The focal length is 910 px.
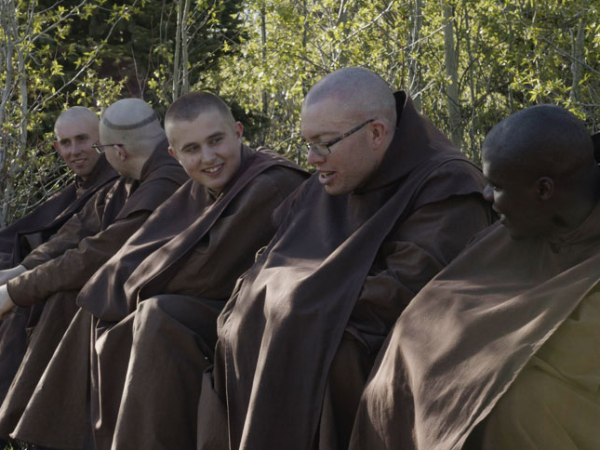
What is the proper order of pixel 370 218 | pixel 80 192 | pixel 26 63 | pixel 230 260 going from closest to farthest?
pixel 370 218
pixel 230 260
pixel 80 192
pixel 26 63

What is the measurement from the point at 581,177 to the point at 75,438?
3.27m

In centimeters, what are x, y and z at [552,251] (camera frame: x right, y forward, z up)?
(80, 289, -8)

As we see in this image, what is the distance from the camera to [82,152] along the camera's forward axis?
671 centimetres

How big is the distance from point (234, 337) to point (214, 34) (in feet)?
21.6

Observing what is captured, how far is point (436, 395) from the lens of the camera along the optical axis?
282 centimetres

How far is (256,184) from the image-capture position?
4737 mm

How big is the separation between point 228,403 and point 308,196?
43.0 inches

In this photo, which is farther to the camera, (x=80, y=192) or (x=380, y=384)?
(x=80, y=192)

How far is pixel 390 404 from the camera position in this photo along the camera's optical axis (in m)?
3.03

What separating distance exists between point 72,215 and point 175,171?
1336 mm

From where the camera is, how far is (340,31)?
24.0 feet

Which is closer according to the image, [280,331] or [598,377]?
[598,377]

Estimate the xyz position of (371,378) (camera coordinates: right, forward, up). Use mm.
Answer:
(254, 3236, -546)

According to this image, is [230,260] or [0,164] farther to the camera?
[0,164]

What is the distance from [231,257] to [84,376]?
1.14 metres

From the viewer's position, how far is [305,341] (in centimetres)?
354

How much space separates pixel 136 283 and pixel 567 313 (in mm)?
2687

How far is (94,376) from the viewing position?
16.1 feet

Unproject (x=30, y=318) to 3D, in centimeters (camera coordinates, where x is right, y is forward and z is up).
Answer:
(-169, 571, -59)

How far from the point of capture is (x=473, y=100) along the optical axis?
7937 millimetres

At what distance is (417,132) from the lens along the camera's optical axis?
397 cm

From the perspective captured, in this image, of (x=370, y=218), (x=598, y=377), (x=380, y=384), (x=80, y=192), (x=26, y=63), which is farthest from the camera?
(x=26, y=63)
